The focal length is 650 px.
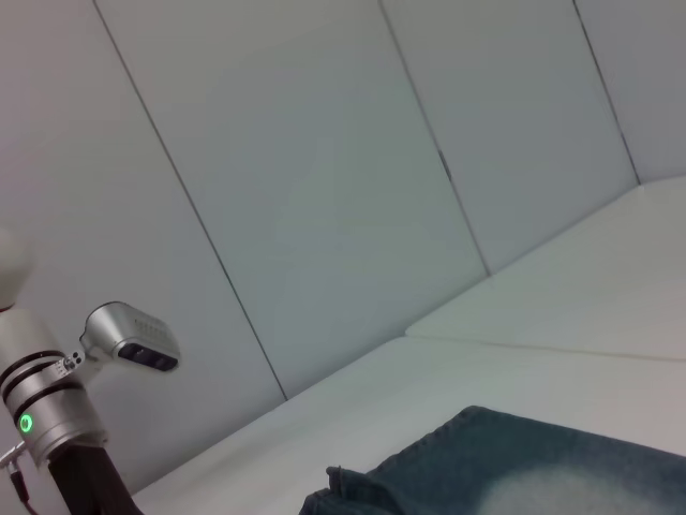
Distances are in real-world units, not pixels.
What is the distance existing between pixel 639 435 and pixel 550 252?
0.585m

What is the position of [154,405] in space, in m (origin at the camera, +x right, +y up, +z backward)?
(-0.254, -0.190, -0.853)

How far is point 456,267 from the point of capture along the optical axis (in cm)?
104.0

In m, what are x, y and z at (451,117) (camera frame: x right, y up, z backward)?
(0.162, 0.225, -1.031)

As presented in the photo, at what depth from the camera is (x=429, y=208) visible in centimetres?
101.7

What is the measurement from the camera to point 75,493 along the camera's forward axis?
48.4cm

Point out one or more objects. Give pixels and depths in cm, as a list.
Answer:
- green light (26, 424): 51.5 cm

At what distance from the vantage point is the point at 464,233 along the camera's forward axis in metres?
1.045

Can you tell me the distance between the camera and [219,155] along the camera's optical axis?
2.890ft

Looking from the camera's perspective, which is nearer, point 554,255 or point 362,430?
point 362,430

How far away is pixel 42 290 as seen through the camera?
79.7 centimetres

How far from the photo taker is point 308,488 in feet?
2.068

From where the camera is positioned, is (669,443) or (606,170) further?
(606,170)

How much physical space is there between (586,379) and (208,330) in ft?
1.625

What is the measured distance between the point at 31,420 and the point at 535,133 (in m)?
0.878

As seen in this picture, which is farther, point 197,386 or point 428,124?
point 428,124

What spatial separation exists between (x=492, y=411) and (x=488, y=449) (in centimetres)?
5.9

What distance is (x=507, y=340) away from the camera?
0.768m
